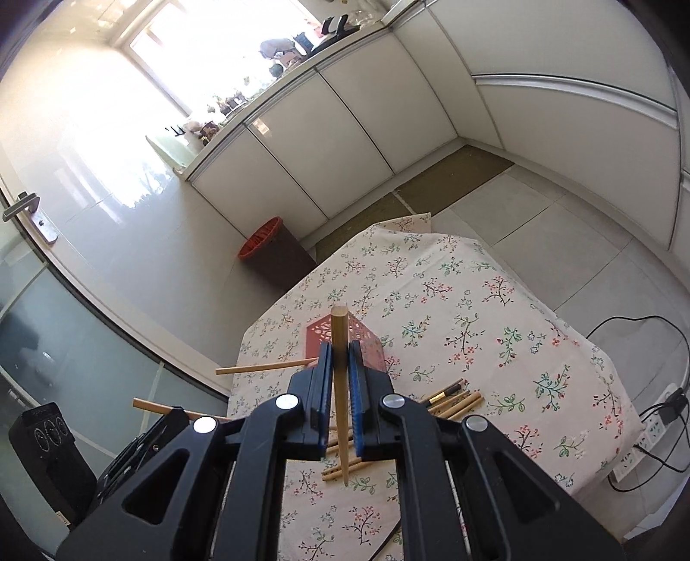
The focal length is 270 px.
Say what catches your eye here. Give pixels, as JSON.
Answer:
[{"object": "power strip", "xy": [647, 431]}]

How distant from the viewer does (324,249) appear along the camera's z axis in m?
1.33

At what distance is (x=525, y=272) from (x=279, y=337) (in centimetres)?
64.2

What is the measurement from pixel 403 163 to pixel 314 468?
126.4 centimetres

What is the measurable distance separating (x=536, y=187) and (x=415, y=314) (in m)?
0.75

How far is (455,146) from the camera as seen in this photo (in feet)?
3.71

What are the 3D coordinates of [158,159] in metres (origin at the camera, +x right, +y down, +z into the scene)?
(-0.867, -0.596, 0.940)

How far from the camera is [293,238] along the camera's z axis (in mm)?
1168

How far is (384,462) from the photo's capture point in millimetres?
275

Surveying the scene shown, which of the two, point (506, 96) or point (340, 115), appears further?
point (340, 115)

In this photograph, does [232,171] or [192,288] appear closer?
[192,288]

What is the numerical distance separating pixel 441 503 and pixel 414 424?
1.12 inches

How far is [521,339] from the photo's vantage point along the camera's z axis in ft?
0.87

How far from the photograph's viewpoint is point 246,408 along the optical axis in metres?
0.50

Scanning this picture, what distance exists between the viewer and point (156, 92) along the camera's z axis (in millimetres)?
1121

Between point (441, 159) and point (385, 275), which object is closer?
point (385, 275)

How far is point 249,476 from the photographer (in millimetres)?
46

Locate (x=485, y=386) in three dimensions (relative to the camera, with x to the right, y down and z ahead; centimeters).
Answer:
(17.0, 11.9, 26.3)
